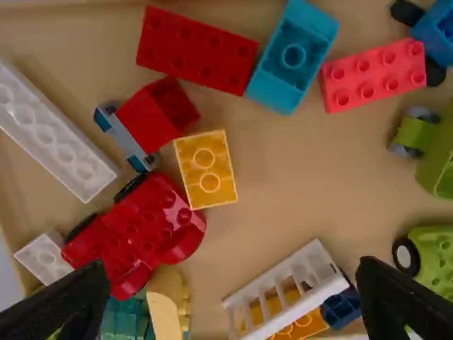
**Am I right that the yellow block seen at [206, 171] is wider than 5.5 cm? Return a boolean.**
false

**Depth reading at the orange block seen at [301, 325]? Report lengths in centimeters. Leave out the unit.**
21.7

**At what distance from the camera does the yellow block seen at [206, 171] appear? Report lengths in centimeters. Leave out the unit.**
17.9

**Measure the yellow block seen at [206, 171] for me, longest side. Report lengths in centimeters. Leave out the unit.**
4.9

